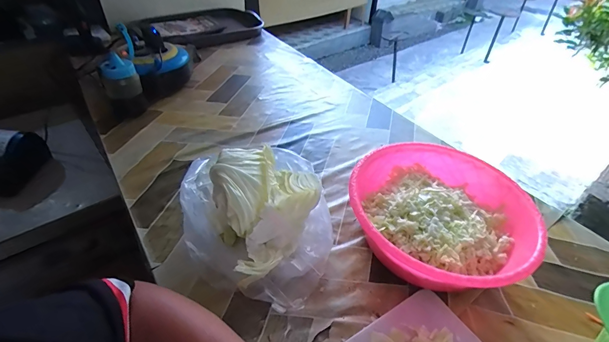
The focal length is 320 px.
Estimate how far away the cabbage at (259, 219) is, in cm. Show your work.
Edge pixels: (265, 145), (265, 274)
True size ≈ 17.5 cm
Apparent size = 274 - 145 = 129 px
Depth = focal length * true size / apparent size = 320 * 17.5 / 129 = 43.4 cm
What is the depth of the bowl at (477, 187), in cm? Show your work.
Edge pixels: (354, 215), (542, 215)
True size ≈ 26.6 cm
Apparent size = 542 - 354 = 188 px
Depth = focal length * true size / apparent size = 320 * 26.6 / 188 = 45.3 cm
